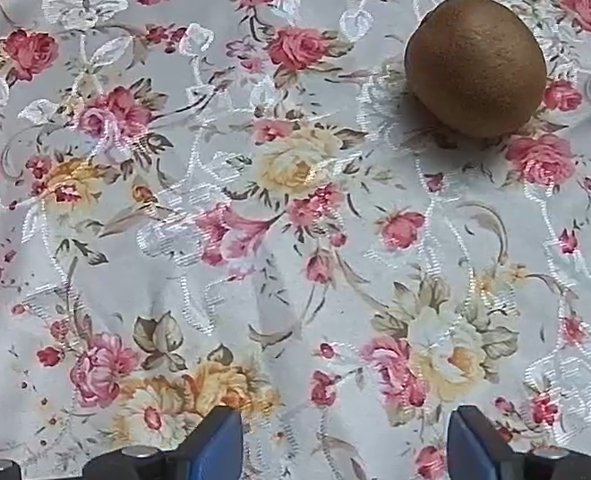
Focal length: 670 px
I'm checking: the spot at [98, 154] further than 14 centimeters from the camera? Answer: Yes
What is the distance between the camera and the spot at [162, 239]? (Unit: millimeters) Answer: 236 millimeters
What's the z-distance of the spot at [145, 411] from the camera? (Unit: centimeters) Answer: 21.7 centimeters
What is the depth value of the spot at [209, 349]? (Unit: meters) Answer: 0.225 meters
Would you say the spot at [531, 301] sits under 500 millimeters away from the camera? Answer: Yes
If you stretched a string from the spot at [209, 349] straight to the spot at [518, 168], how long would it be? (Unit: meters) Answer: 0.136 meters
